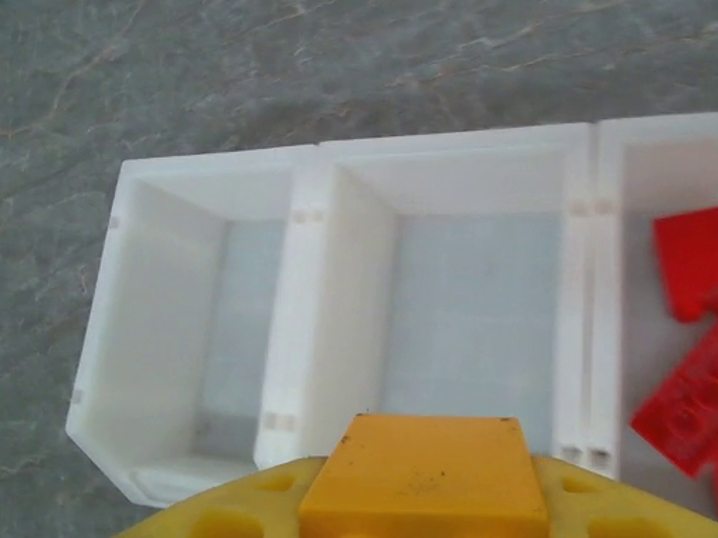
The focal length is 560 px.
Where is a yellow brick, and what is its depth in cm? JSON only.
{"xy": [422, 515], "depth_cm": 6.4}
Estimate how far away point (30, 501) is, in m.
0.366
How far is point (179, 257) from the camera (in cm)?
32.0
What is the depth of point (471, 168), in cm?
23.9
